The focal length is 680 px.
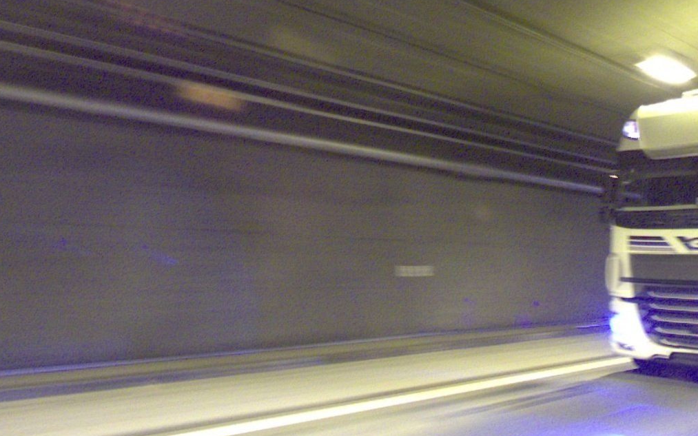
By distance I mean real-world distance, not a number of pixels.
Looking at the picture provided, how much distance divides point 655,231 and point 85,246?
7826 mm

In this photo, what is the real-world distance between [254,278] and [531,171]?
322 inches

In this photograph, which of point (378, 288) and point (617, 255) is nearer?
point (617, 255)

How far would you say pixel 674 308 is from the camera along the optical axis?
31.4 ft

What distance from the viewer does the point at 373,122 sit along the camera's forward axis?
1238cm

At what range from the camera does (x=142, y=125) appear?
391 inches

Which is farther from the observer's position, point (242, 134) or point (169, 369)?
point (242, 134)

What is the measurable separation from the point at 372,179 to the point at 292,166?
2.01m

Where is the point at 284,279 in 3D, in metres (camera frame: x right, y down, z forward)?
(-1.11, 1.01, 11.53)

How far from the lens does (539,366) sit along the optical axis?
33.9 feet

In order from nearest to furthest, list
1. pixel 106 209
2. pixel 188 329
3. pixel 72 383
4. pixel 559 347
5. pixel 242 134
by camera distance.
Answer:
pixel 72 383 < pixel 106 209 < pixel 188 329 < pixel 242 134 < pixel 559 347

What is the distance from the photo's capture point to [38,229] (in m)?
8.70

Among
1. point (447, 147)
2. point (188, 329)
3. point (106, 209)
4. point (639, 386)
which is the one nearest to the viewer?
point (639, 386)

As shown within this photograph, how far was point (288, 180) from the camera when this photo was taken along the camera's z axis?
1178 cm

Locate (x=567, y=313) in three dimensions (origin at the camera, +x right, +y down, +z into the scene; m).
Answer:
(5.55, 2.37, 17.78)

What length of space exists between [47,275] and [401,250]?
703 centimetres

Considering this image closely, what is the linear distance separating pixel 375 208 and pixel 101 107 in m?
5.74

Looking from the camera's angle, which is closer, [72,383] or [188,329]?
[72,383]

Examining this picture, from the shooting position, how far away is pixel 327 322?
477 inches

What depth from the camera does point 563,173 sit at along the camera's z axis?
59.4 ft

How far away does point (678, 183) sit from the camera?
10.7m

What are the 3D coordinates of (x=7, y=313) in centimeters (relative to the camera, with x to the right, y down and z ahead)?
(-434, 116, 835)

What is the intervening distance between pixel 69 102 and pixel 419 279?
775cm
